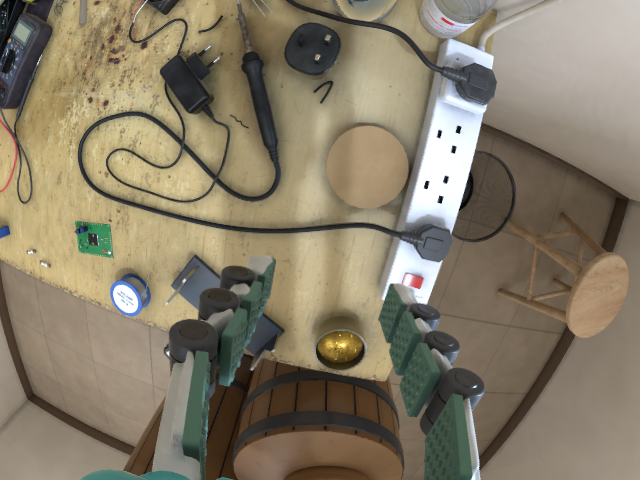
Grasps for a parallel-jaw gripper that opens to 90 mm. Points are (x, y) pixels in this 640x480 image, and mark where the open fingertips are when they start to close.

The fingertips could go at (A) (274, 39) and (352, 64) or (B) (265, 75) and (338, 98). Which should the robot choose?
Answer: A

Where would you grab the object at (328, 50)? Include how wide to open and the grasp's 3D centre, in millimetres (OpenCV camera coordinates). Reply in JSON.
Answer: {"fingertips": [[275, 57], [351, 46]], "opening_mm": 76, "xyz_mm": [-7, -187, 280]}

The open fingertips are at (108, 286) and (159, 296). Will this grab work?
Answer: Yes

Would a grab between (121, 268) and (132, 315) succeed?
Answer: Yes

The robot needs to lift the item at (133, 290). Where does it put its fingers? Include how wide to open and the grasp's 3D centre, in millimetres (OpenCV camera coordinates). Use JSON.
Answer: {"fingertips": [[116, 271], [149, 313]], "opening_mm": 75, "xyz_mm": [-259, 73, 390]}

